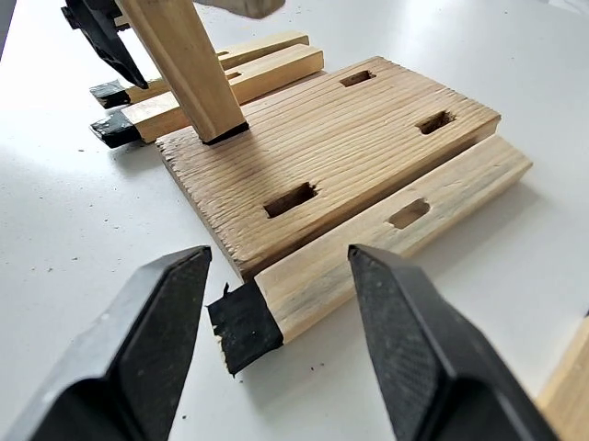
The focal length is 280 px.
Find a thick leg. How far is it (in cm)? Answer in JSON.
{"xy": [168, 27], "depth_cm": 15.5}
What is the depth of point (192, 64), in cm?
17.0
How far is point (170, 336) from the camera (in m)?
0.07
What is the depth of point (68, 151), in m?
0.24
